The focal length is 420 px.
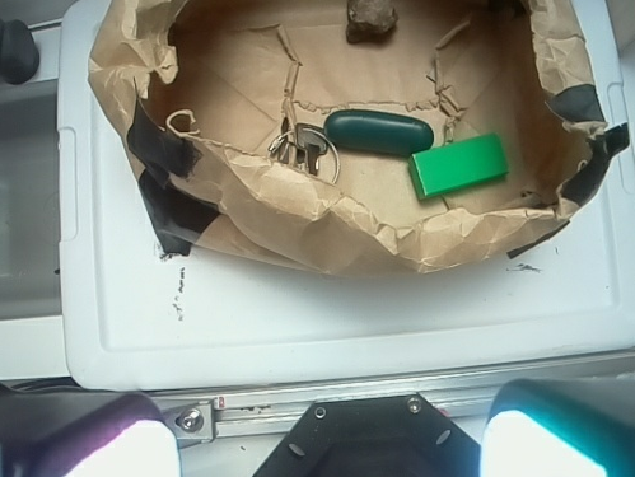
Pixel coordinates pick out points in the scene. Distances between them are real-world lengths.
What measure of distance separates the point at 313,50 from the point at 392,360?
0.736ft

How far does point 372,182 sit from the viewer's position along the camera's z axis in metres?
0.293

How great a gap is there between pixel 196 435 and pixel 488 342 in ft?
0.650

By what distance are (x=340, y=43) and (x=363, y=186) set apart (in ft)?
0.351

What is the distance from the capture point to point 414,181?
0.286m

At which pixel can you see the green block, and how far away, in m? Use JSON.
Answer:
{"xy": [457, 165], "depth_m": 0.280}

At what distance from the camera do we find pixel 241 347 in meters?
0.267

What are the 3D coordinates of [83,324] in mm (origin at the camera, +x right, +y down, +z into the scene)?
(-157, 57, 272)

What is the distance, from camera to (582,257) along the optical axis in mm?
275

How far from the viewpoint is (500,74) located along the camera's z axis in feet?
0.990

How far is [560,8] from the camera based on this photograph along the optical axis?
0.654ft

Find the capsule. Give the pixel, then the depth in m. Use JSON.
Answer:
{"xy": [378, 131], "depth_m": 0.285}

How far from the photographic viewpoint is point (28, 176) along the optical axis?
31.0 cm

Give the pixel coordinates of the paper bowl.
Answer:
(314, 220)

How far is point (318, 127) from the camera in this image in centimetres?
29.9

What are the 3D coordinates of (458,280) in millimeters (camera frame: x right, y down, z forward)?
(92, 27, 273)

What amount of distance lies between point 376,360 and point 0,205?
302 mm
